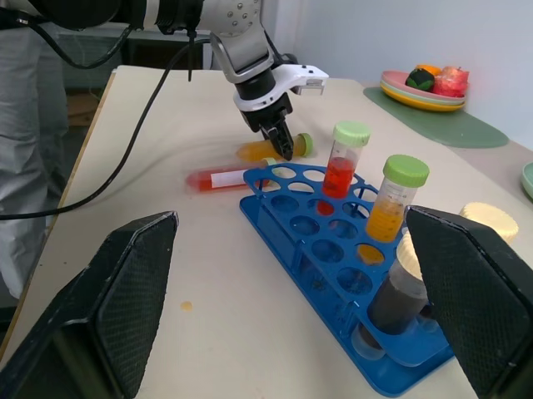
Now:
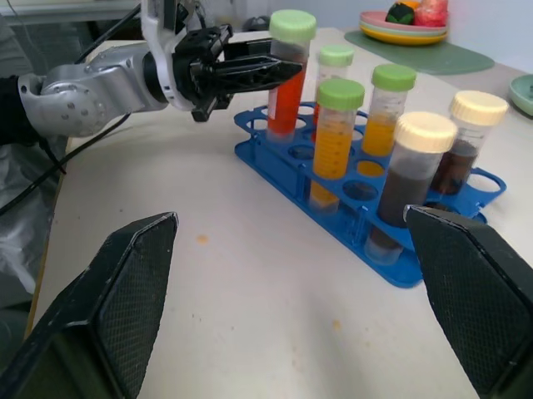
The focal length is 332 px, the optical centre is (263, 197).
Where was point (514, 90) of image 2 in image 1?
[525, 176]
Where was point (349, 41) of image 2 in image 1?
[367, 97]
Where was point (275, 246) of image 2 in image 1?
[262, 322]
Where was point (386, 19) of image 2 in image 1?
[406, 82]
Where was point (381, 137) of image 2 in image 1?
[384, 225]
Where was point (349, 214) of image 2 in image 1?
[341, 299]
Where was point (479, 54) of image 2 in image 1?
[494, 129]
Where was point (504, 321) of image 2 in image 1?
on the gripper
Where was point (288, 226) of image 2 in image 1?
[278, 300]
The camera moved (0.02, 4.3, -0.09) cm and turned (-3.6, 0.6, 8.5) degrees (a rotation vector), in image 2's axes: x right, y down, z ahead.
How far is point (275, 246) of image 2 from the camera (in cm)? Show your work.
Same point in image 1: (262, 322)
Lens distortion: small
With the camera's turn undone = (262, 322) rotated by (3.6, -0.6, -8.5) degrees = (275, 298)
Disparity in y = 298 − 246 = 52 px
Pixels from centre = 298 − 197 = 101 px
Depth = (focal length × move down − pixels from centre × move ahead) ÷ disparity = (332 × 4.3 − 101 × (-0.09)) ÷ 52 = (1427.6 − (-9.09)) ÷ 52 = 1436.69 ÷ 52 = 27.6 cm
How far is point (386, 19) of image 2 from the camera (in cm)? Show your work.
Same point in image 1: (406, 82)
Lens distortion: small
With the camera's turn undone = (406, 82) rotated by (3.6, -0.6, -8.5) degrees = (385, 38)
Disparity in y = 38 − 19 = 19 px
Pixels from centre = 38 − 197 = -159 px
Depth = (focal length × move down − pixels from centre × move ahead) ÷ disparity = (332 × 4.3 − (-159) × (-0.09)) ÷ 19 = (1427.6 − 14.31) ÷ 19 = 1413.29 ÷ 19 = 74.4 cm
